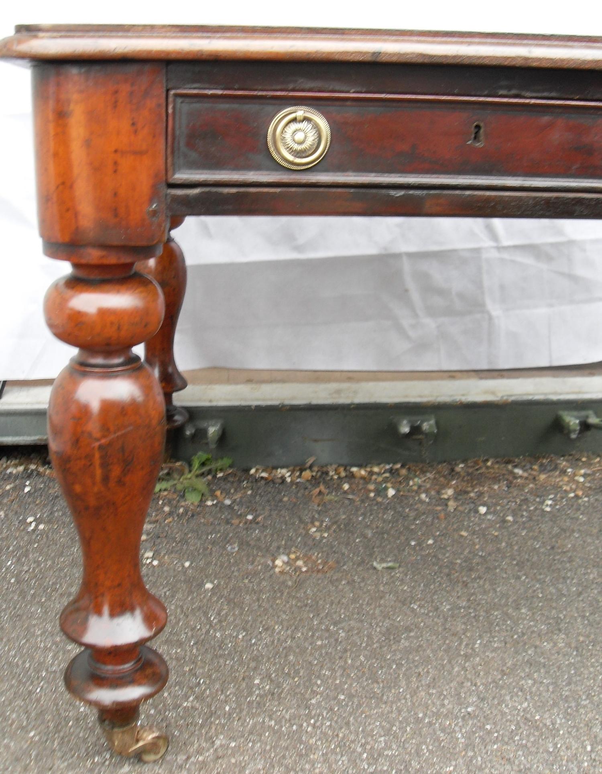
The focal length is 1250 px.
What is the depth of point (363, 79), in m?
1.166
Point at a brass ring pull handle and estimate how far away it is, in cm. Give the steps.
Position in the image: (299, 137)
Opposite edges: (276, 160), (321, 114)
Size in the image = sqrt((321 - 276)**2 + (160 - 114)**2) = 64 px
Actual size ~ 6.1 cm
Depth = focal length * actual size / size in the image = 1250 * 6.1 / 64 = 119.1 cm
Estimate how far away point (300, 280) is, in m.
2.283
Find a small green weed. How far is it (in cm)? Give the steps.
Position in the image: (193, 477)
Opposite edges: (155, 491), (229, 458)
Size in the image = sqrt((229 - 155)**2 + (491 - 458)**2) = 81 px
Actual size ~ 12.9 cm
Depth = focal length * actual size / size in the image = 1250 * 12.9 / 81 = 199.1 cm
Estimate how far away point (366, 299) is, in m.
2.315
